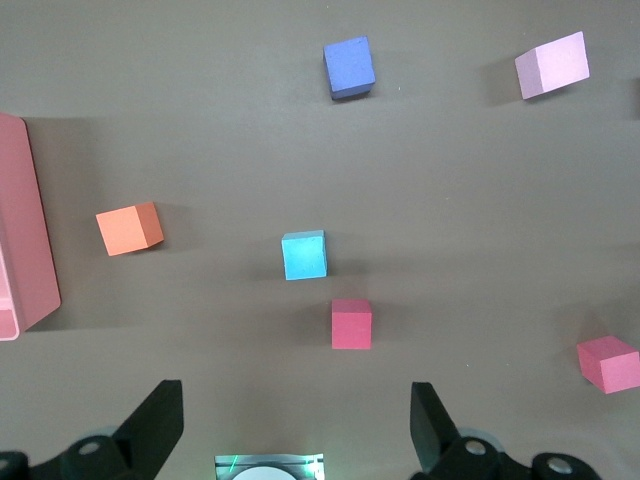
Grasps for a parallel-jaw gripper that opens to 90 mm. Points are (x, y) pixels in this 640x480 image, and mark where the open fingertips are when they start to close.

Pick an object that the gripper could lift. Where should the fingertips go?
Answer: [[326, 324], [374, 323]]

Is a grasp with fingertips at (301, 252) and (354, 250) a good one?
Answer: No

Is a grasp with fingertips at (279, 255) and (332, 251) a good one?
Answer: Yes

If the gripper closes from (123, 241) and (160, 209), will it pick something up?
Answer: No

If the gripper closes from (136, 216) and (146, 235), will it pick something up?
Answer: No

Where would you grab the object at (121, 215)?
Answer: [[128, 199], [132, 256]]

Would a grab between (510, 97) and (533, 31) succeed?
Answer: No

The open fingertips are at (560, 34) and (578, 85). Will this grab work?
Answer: Yes

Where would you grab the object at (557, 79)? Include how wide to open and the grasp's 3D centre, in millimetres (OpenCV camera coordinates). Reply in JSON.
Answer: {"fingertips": [[543, 40], [555, 95]], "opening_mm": 76, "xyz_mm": [313, -244, 532]}

